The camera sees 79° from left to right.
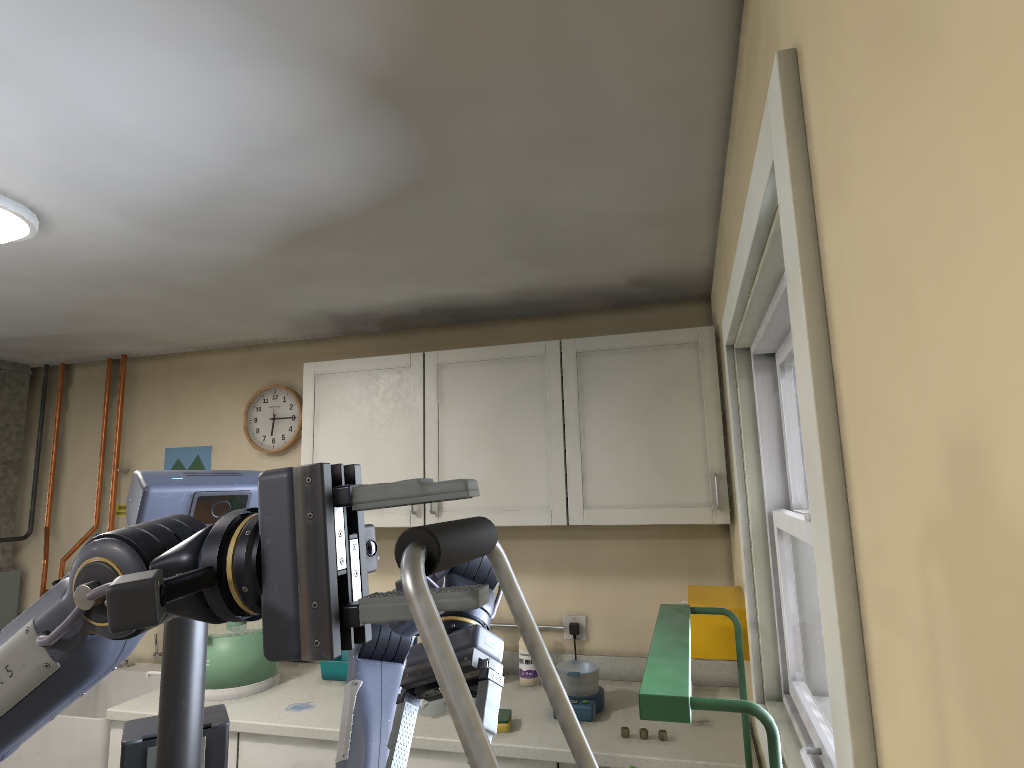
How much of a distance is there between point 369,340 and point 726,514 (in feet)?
5.242

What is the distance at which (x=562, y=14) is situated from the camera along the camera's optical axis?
890 millimetres

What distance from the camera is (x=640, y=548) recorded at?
2.225m

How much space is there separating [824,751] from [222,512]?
0.952m

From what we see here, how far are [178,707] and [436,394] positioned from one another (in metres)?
1.470

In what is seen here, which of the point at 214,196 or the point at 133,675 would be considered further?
the point at 133,675

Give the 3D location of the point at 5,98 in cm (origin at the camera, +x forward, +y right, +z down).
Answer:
(104.2, -85.4, -48.1)

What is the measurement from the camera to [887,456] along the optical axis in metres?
0.391

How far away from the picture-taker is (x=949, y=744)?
1.064 feet

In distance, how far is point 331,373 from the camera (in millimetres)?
2318

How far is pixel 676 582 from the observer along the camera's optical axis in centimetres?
217.5

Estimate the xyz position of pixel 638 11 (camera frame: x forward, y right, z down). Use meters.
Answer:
(0.889, 0.182, -0.535)

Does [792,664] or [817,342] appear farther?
[792,664]

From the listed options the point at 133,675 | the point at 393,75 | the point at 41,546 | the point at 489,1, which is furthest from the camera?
the point at 41,546

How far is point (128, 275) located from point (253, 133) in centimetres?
101.1

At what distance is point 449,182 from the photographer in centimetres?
137.1

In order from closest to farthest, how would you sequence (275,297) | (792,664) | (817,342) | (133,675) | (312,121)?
(817,342), (312,121), (792,664), (275,297), (133,675)

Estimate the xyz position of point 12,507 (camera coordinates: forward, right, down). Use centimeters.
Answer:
(297.9, -240.7, 59.5)

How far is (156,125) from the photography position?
3.708 feet

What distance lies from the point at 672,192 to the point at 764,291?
52.0cm

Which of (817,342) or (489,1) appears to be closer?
(817,342)

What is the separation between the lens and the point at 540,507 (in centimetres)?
203.0

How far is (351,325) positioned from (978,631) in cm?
244.2
